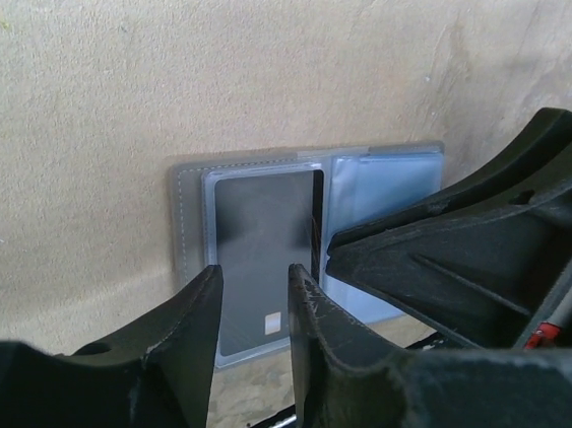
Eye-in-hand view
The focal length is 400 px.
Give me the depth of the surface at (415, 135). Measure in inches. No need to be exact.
9 inches

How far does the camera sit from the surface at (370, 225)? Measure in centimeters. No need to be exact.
19 centimeters

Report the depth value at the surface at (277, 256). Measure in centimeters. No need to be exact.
18 centimeters

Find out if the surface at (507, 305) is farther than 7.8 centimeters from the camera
Yes

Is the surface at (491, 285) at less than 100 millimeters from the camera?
No

